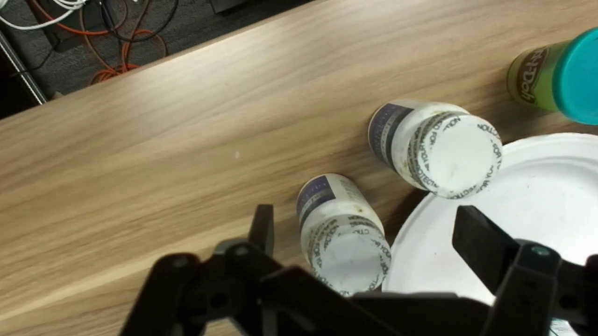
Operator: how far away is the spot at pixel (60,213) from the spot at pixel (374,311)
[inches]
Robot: 9.5 inches.
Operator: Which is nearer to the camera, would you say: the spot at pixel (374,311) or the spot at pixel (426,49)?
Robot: The spot at pixel (374,311).
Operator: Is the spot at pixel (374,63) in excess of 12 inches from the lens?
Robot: Nope.
